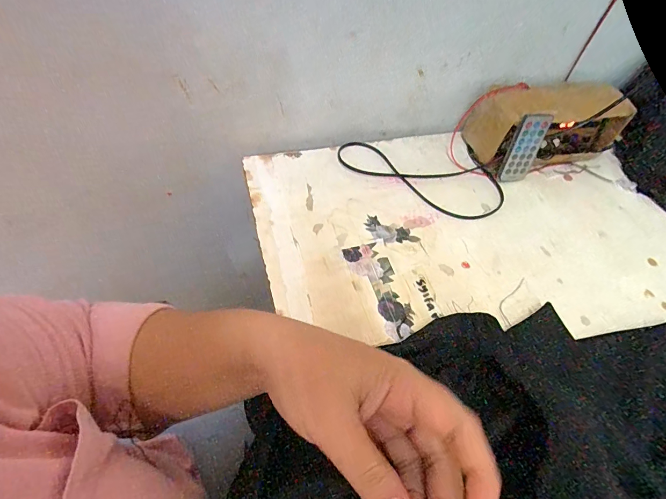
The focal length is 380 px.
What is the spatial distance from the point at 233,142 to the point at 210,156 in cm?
3.8

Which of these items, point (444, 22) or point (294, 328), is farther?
point (444, 22)

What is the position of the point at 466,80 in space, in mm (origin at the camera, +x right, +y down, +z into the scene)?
(173, -219, 486)

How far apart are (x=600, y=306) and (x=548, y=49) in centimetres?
33.1

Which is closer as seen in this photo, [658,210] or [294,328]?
[294,328]

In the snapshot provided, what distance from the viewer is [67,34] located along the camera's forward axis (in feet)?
0.983

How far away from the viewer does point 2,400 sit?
0.617ft

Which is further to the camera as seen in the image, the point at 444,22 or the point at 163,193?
the point at 163,193

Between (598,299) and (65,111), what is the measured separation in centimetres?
58.6

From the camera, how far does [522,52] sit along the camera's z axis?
47.5 centimetres

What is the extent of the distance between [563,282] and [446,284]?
0.131 metres

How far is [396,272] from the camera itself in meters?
0.393

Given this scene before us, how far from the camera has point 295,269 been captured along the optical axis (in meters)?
0.389

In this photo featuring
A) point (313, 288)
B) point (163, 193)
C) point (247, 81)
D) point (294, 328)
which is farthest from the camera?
point (163, 193)

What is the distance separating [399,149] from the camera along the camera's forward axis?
510mm

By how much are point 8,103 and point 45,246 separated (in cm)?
20.6

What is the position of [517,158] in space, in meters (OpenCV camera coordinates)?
(0.226, -0.112, 0.460)

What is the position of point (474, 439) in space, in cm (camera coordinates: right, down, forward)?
(6.3, 8.5, 16.8)

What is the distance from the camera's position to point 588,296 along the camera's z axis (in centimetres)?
39.7

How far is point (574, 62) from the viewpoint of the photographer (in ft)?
1.654

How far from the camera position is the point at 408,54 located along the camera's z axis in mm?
452

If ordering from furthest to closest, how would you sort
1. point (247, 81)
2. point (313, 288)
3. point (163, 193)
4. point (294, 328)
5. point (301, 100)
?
point (163, 193), point (301, 100), point (247, 81), point (313, 288), point (294, 328)

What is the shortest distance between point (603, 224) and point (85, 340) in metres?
0.548
